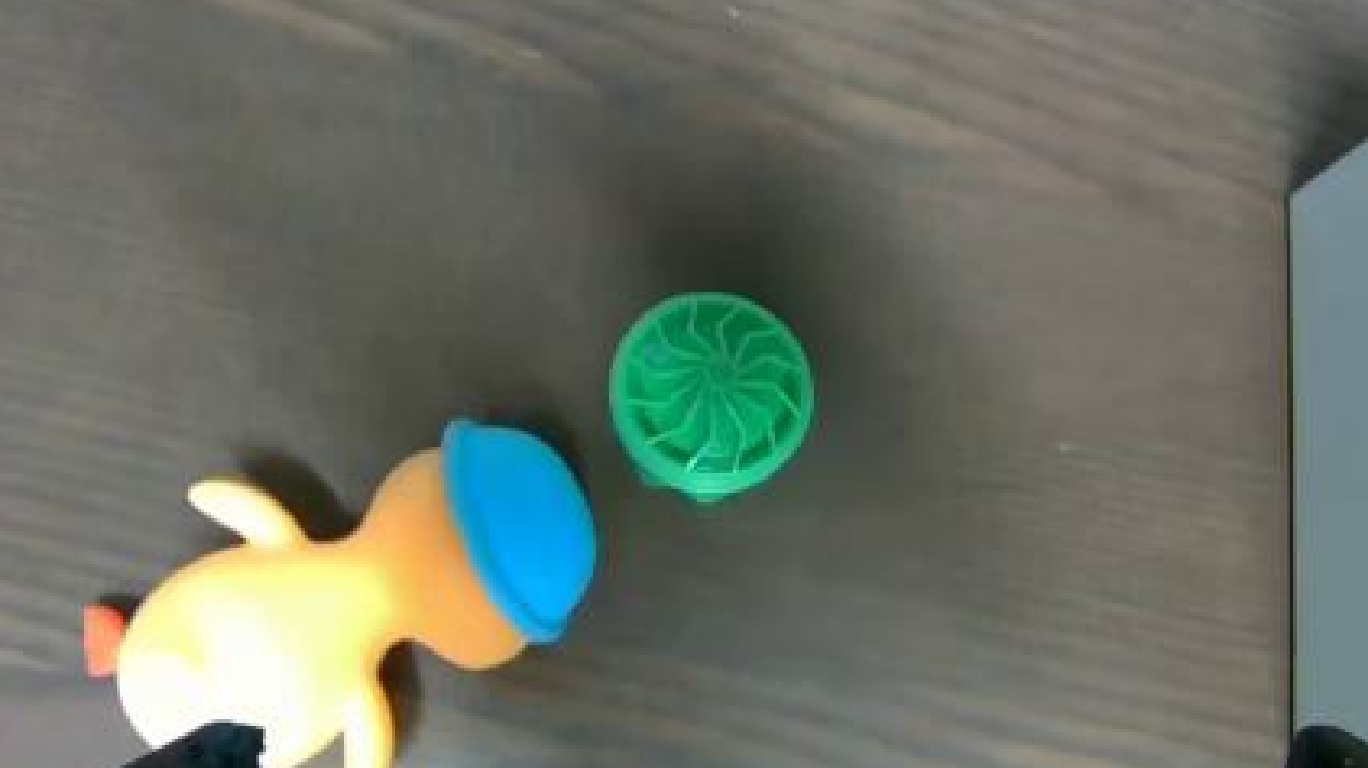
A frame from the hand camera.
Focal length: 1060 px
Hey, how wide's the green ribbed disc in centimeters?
5.1

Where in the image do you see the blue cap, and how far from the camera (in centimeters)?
x=523, y=529, 23.0 cm

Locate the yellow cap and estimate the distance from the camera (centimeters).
Can't see any yellow cap

